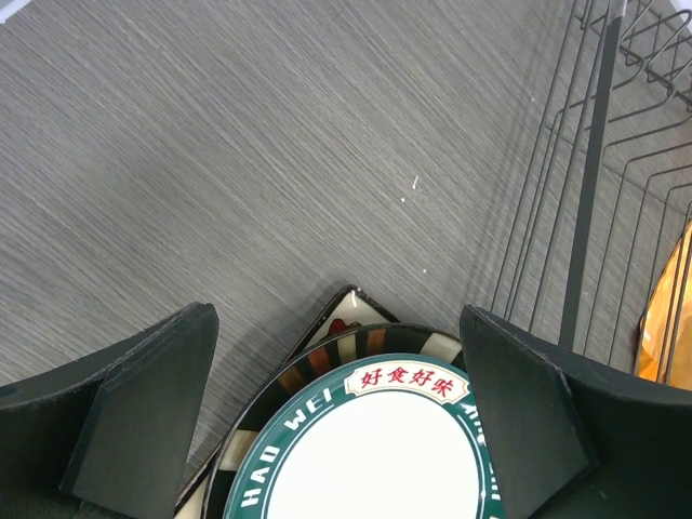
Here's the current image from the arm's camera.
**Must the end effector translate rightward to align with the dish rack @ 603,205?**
yes

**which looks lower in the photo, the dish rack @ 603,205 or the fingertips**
the fingertips

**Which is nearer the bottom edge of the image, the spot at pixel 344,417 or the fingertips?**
the spot at pixel 344,417

